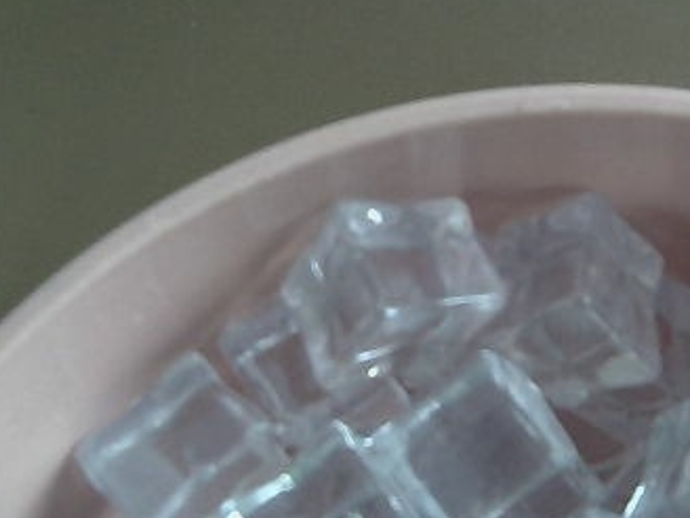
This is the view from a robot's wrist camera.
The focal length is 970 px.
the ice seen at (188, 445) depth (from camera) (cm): 15.0
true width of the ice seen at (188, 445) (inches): 1.0
